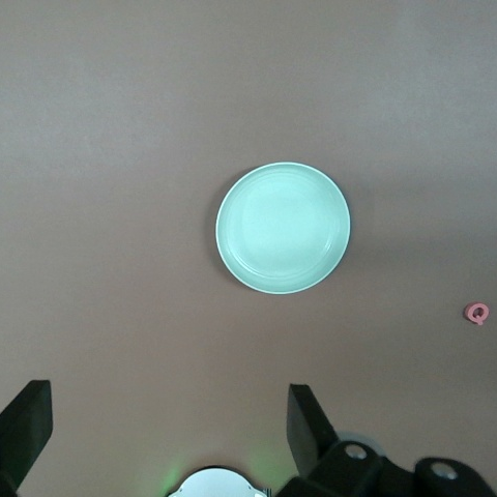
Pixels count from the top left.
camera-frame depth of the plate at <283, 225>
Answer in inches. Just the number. 24.3
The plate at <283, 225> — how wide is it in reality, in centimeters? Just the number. 19.8
